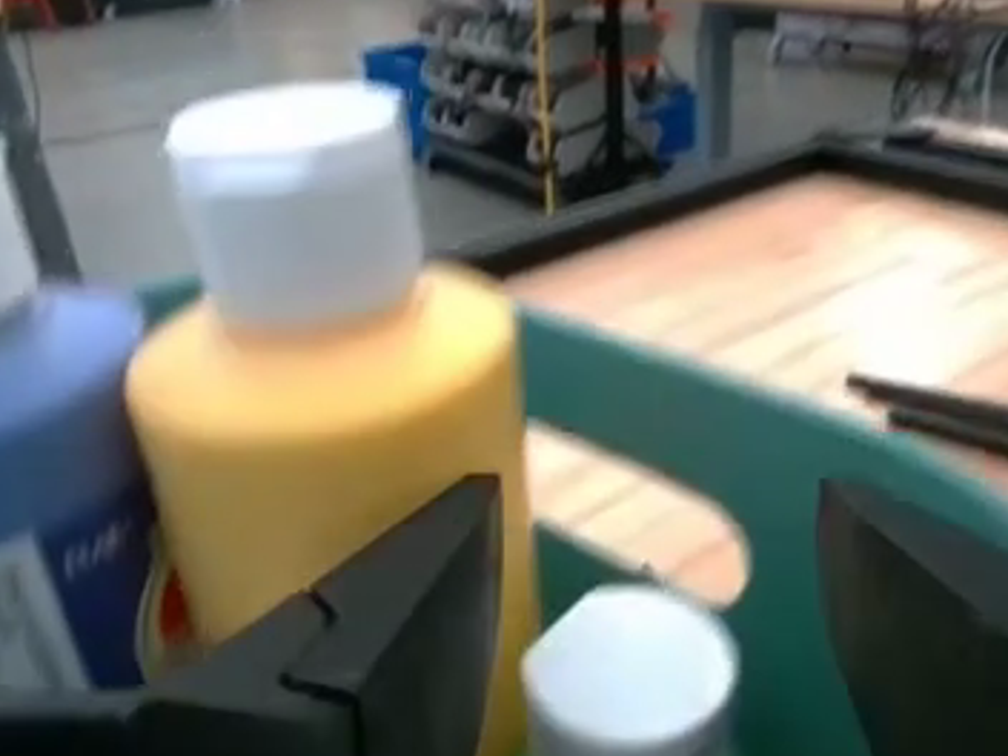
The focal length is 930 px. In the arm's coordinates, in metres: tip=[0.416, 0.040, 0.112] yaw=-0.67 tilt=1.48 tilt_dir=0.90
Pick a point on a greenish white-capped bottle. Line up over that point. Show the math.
Greenish white-capped bottle: pixel (631, 680)
Going straight down, the gripper lands at: (658, 639)
Error right in the image ≈ -0.004 m
Error up in the image ≈ -0.007 m
Image right, in the arm's axes = (cos(yaw), sin(yaw)) = (cos(-0.67), sin(-0.67)) = (0.784, -0.621)
Image up, in the arm's axes = (-sin(yaw), cos(yaw)) = (0.621, 0.784)
Move = error right × image right + error up × image up = -0.004 × (0.784, -0.621) + (-0.007) × (0.621, 0.784) = (-0.007, -0.003) m
Goal = tip + move = (0.416, 0.040) + (-0.007, -0.003) = (0.409, 0.037) m
Length of the move = √((-0.007)² + (-0.003)²) = 0.008 m
Already lined up (within 0.02 m)? 0.008 < 0.02, so yes
